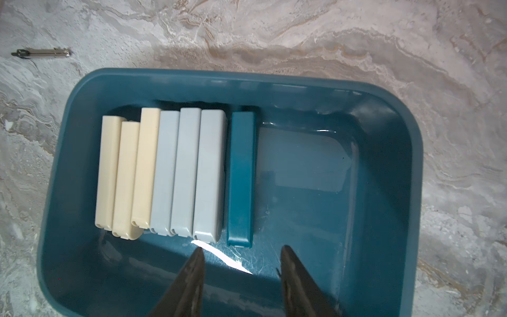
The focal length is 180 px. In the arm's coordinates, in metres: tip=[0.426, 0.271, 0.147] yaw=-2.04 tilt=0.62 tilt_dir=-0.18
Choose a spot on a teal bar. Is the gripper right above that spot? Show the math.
Teal bar: pixel (242, 169)
Spot straight below the gripper: (265, 214)
Offset right in the image ≈ -0.022 m
Offset up in the image ≈ 0.050 m
Image right, in the arm's axes = (cos(yaw), sin(yaw)) = (cos(-2.04), sin(-2.04)) = (-0.452, -0.892)
Image up, in the arm's axes = (-sin(yaw), cos(yaw)) = (0.892, -0.452)
Move = offset right · image right + offset up · image up = -0.022 · (-0.452, -0.892) + 0.050 · (0.892, -0.452) = (0.055, -0.003) m
New position = tip + move = (0.426, 0.271) + (0.055, -0.003) = (0.481, 0.268) m
Distance to move = √(0.055² + (-0.003)²) = 0.055 m
Lined up (within 0.02 m)? 0.055 ≥ 0.02, so no
